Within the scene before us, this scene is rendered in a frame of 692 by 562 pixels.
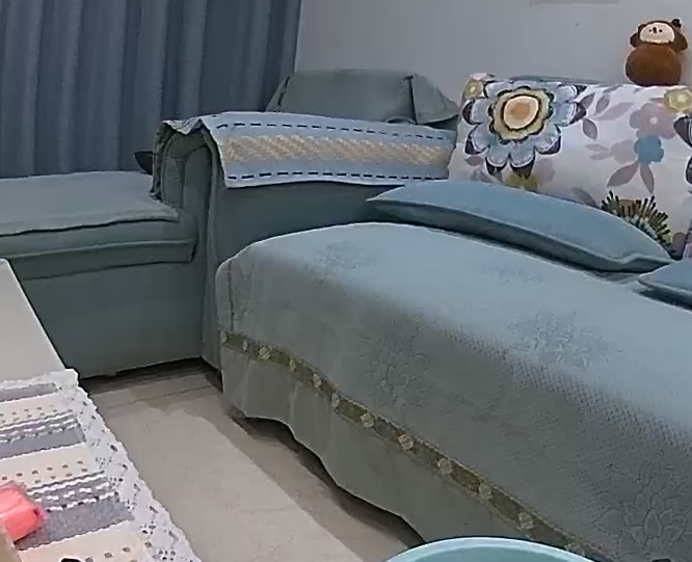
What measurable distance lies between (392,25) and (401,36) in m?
0.070

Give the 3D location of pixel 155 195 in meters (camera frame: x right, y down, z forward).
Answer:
(-0.504, -0.237, 1.651)

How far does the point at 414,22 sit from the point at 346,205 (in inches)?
41.37

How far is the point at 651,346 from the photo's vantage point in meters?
0.772

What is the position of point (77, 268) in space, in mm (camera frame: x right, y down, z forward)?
(-599, -45, 1352)

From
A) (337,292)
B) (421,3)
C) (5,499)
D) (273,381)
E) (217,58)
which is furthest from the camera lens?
(217,58)

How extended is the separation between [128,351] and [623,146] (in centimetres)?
122.9

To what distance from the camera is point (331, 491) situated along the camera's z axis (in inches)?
45.50

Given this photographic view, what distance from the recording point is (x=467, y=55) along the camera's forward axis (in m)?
2.001

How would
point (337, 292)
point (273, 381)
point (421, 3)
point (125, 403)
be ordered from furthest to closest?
point (421, 3), point (125, 403), point (273, 381), point (337, 292)

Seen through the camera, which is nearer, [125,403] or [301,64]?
[125,403]

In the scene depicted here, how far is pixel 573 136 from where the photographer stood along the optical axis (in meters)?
1.349

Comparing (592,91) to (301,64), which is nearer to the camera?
(592,91)

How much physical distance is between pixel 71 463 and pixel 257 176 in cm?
95.9

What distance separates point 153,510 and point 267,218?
1027 mm

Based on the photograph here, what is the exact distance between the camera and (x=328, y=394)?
3.664 feet

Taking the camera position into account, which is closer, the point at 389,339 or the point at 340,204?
the point at 389,339

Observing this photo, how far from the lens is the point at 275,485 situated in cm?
116.3

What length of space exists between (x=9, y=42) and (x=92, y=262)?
1.287 meters

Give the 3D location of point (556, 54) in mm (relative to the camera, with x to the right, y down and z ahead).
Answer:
(598, -683, 1731)

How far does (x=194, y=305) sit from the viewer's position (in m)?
1.560

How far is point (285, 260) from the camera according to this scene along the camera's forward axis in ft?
3.951

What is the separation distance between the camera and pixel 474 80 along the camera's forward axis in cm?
164.0
